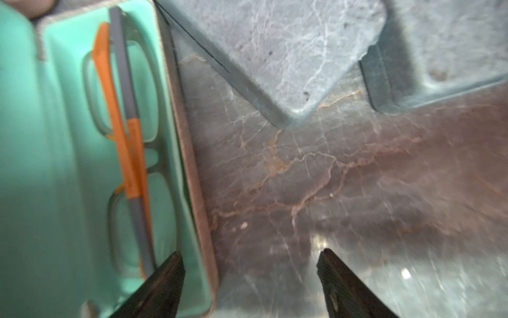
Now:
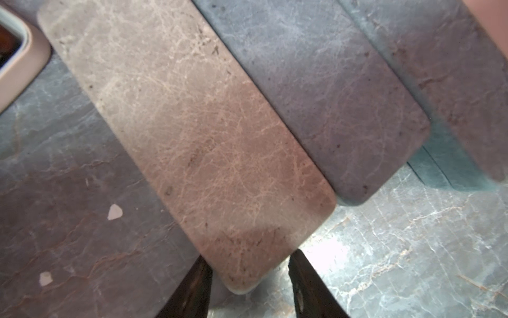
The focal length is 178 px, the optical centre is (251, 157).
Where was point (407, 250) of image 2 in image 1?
[421, 138]
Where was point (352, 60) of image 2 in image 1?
out of view
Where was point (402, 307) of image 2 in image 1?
[401, 192]
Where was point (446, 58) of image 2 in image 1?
out of view
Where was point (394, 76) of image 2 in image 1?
out of view
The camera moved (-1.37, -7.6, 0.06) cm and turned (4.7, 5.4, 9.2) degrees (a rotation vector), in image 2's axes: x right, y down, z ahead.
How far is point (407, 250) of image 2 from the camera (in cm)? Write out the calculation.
Match in image 1: (421, 138)
Lens distortion: small, but non-square pixels can throw off triangulation
Depth by eye ≈ 11.9 cm
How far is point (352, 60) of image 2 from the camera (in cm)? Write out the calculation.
Match in image 1: out of view, so can't triangulate
Depth by eye ≈ 9.4 cm
